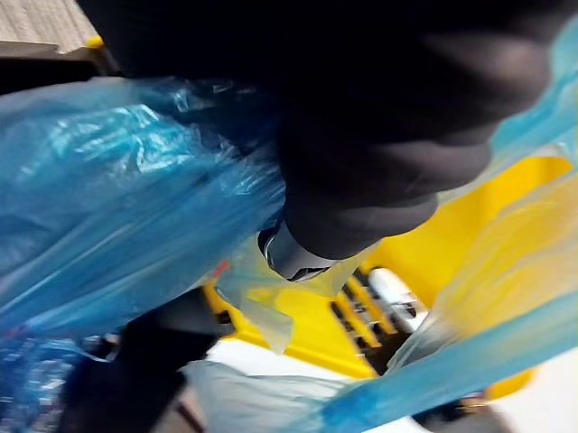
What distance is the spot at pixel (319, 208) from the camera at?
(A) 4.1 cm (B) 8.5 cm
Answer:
B
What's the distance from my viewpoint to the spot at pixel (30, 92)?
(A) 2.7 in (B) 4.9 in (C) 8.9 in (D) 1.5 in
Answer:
A
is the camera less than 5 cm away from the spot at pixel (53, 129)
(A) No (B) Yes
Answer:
A
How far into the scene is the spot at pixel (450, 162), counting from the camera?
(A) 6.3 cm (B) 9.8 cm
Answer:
A
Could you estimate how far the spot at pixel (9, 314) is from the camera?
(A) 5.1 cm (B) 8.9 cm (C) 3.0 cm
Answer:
B
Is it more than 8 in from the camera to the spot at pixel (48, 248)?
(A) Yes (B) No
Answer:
B
